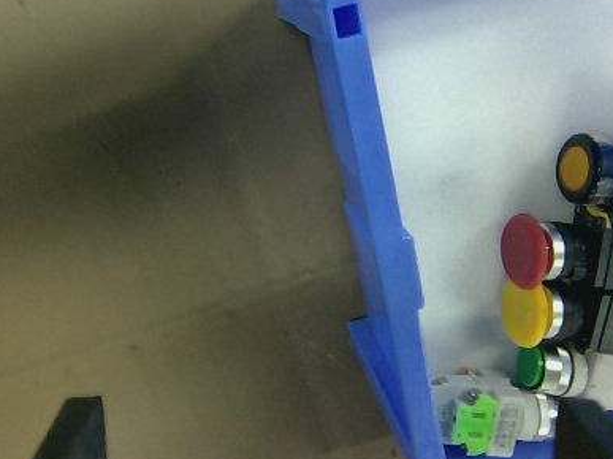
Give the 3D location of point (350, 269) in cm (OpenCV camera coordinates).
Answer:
(2.5, 2.3, 42.7)

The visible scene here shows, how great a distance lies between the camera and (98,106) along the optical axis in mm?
373

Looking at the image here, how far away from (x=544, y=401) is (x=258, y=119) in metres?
0.216

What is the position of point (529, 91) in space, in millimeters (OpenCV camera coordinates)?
(119, -75, 398)

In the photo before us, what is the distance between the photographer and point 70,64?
36.3 cm

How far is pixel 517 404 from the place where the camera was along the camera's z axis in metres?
0.406

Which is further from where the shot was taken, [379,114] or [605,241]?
[605,241]

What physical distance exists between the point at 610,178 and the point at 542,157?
49 mm

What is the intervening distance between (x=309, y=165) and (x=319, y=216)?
3.0 cm

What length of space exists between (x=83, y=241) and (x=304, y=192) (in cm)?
12.5

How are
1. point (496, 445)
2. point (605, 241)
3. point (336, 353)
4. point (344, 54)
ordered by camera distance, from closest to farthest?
point (344, 54) → point (605, 241) → point (496, 445) → point (336, 353)

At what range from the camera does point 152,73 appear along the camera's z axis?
1.220 ft

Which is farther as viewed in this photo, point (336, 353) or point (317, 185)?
point (336, 353)

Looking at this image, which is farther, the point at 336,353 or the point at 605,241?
the point at 336,353

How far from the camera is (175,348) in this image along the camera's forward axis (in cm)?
42.5

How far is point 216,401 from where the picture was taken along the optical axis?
440 millimetres

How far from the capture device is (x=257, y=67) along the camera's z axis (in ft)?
1.245

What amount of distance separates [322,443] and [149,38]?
10.38 inches

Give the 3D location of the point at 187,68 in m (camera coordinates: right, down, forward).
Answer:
(-0.062, -0.084, 0.374)

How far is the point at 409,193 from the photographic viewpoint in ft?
1.333

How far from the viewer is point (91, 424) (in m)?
0.132

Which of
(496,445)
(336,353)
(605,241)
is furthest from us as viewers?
(336,353)

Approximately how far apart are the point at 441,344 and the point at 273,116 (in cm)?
16.6
